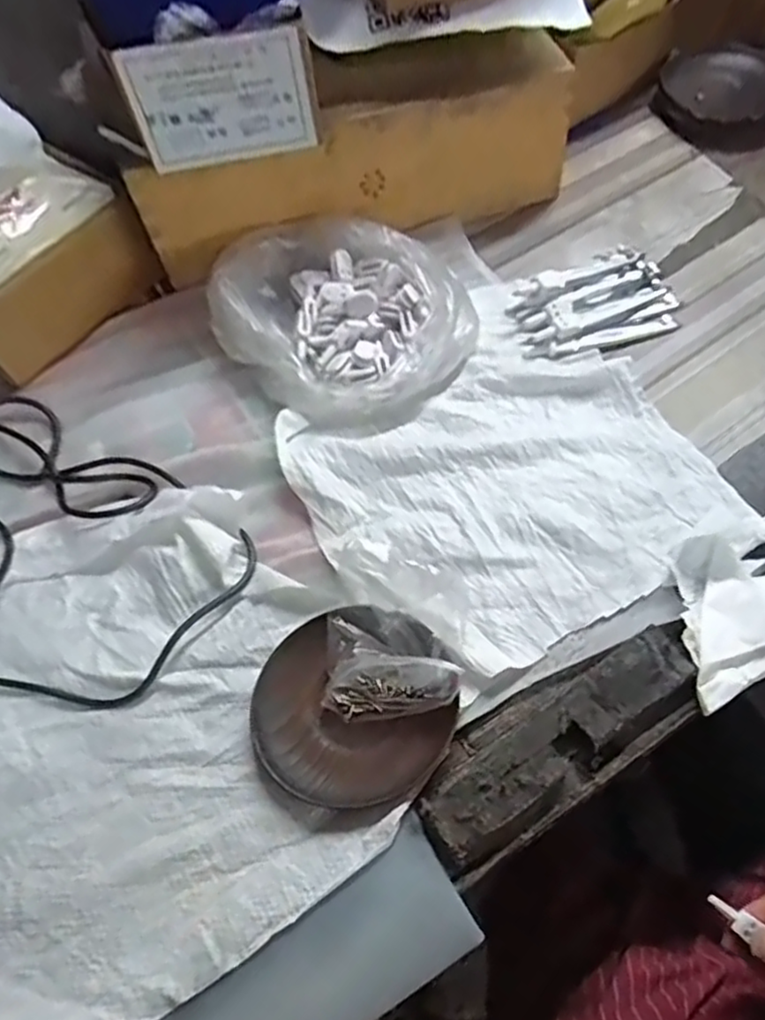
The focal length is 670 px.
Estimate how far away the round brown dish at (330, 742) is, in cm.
38.8
